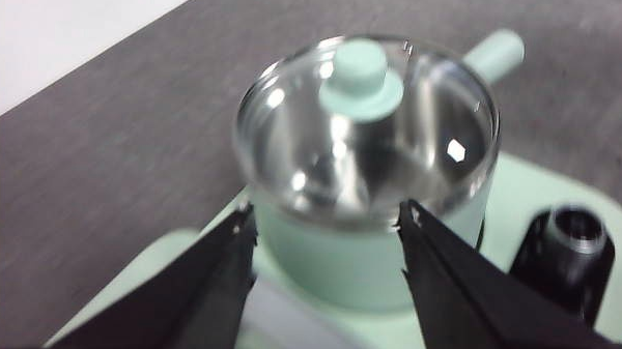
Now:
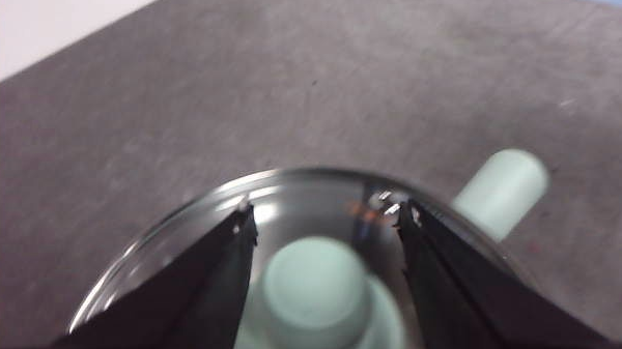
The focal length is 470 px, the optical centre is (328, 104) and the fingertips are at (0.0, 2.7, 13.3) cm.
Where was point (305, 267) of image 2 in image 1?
[356, 53]
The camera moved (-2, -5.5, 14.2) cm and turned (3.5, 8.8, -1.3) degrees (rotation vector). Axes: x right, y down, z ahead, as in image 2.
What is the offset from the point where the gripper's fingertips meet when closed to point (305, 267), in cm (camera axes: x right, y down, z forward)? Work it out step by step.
In image 1: (356, 53)
Lens distortion: small
Corrected for the turn = (356, 53) rotated by (-3.5, -8.8, 1.3) degrees = (284, 82)
Shift in y = 82 - 267 = -185 px
Pixels from centre = 82 - 104 = -22 px
Depth = (focal length * move down - pixels from centre * move ahead) / shift = (470 * (-5.5) - (-22) * 14.2) / (-185) = (-2585 - (-312.4)) / (-185) = -2272.6 / (-185) = 12.3 cm
Right of the camera = (x - centre x) * depth / focal length = (305 - 328) * 12.3 / 470 = -0.6 cm
Down from the camera = (y - centre y) * depth / focal length = (267 - 104) * 12.3 / 470 = 4.3 cm
Offset = (right, down, depth) - fingertips = (-0.6, 4.3, 12.3) - (0.0, 2.7, 13.3) = (-0.6, 1.6, -1.0) cm
Between the fingers? maybe
